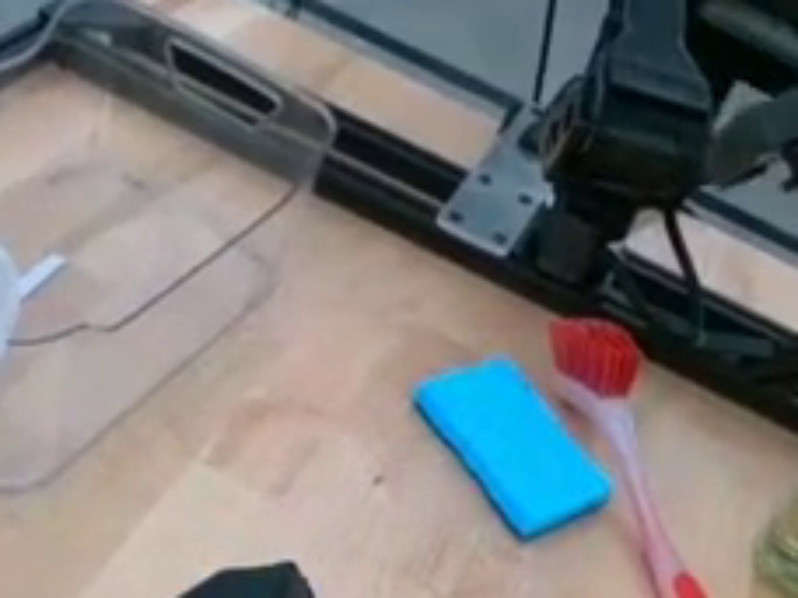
Prompt: Depth to the blue sponge at (481, 403), please. [cm] Format: JSON
Response: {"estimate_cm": 62.0}

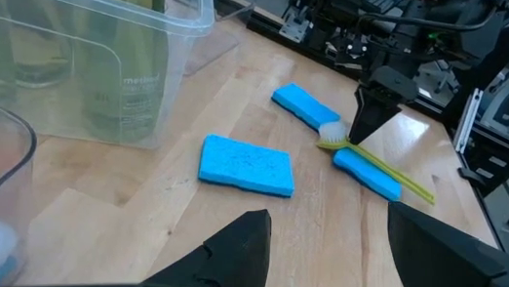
Prompt: Depth to the blue sponge at (239, 164), please. [cm] Format: JSON
Response: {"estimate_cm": 34.9}

